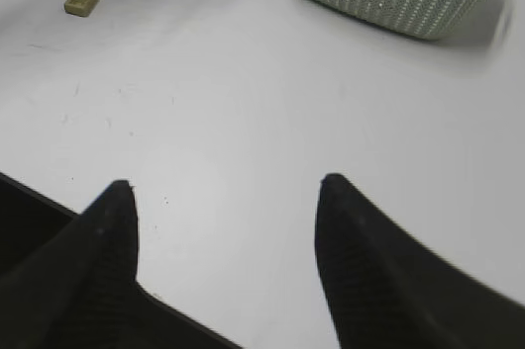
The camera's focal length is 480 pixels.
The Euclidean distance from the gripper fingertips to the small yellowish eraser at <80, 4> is 41 centimeters.
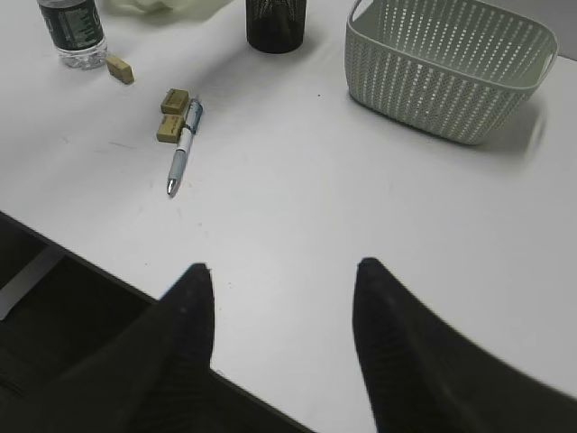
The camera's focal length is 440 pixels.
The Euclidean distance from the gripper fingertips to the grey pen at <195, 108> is 41 centimeters.
